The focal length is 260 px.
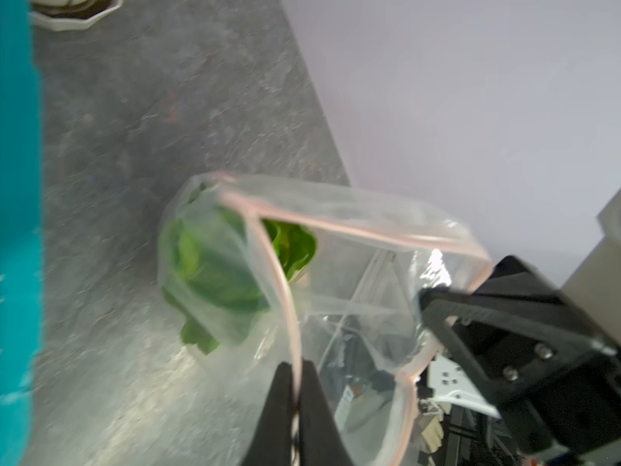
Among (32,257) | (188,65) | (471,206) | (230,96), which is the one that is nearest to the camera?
(32,257)

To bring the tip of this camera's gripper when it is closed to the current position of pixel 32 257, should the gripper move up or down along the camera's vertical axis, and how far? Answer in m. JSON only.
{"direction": "up", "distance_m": 0.038}

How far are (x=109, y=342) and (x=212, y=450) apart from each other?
0.17m

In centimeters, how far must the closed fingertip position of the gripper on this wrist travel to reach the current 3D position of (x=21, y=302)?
13.4

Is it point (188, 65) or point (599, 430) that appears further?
point (188, 65)

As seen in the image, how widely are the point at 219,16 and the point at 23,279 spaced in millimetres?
375

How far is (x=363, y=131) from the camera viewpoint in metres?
0.55

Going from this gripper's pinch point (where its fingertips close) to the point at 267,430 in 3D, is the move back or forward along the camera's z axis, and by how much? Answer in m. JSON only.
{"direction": "back", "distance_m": 0.032}

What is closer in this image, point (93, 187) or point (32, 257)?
point (32, 257)

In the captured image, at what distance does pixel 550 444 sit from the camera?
4.99 inches

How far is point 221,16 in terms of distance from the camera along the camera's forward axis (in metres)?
0.34

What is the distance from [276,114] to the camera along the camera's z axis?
0.42 meters

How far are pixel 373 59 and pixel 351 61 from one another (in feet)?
0.13

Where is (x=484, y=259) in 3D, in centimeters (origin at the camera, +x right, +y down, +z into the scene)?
(9.5, 1.4, 15.2)

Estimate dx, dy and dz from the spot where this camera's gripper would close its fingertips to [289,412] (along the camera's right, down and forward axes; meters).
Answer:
(0.002, -0.004, -0.025)

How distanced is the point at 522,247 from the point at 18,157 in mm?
711

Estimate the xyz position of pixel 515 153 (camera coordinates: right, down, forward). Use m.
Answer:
(0.345, -0.126, 0.472)

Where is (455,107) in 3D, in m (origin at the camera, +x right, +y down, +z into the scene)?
(0.248, -0.202, 0.470)

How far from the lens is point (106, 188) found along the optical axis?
0.747 feet

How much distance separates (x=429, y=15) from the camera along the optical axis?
42.1cm

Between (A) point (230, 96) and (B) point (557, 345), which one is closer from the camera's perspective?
(B) point (557, 345)

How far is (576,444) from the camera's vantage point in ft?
0.42

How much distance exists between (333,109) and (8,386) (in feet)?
1.84

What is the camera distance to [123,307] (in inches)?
9.16

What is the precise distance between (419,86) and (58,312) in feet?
1.86

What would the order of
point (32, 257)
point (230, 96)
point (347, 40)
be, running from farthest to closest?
point (347, 40) > point (230, 96) > point (32, 257)

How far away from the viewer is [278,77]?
1.402 feet
